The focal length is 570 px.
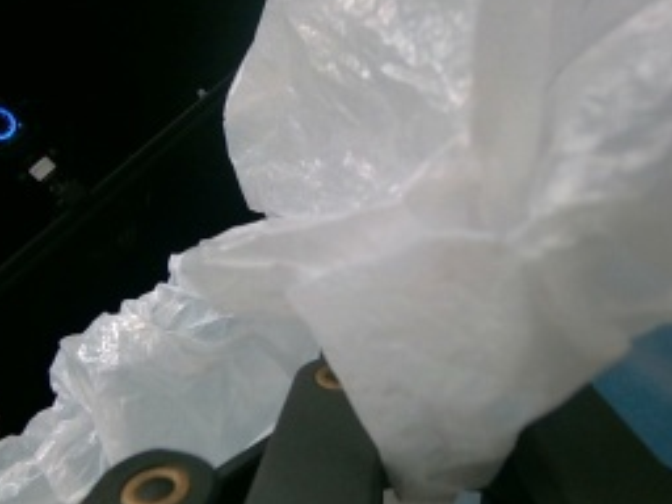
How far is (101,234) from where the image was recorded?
107.7 cm

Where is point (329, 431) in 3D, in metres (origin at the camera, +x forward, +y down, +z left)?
(0.070, 0.022, 0.001)

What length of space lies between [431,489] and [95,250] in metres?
1.11

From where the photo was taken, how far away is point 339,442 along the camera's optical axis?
0.07 metres

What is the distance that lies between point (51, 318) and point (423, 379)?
1.12 m

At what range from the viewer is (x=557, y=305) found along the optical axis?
64 millimetres

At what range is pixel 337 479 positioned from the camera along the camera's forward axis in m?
0.06

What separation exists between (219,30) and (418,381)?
3.919ft

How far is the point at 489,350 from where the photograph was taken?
6.5 centimetres

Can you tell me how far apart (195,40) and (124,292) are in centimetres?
51.7

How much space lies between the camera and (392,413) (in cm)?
6.7

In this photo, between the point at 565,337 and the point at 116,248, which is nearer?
the point at 565,337

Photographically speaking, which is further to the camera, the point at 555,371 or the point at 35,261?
the point at 35,261

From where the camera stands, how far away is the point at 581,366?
0.07 m

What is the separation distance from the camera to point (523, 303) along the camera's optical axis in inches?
2.53

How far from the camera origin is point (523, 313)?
6.4 cm

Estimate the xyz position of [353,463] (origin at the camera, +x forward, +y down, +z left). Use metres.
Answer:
(0.064, 0.024, -0.002)

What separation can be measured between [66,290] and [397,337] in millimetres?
1109

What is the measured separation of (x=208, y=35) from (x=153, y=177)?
305mm

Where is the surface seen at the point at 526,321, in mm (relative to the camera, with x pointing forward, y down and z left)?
(64, 8, -21)

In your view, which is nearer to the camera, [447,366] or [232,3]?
[447,366]
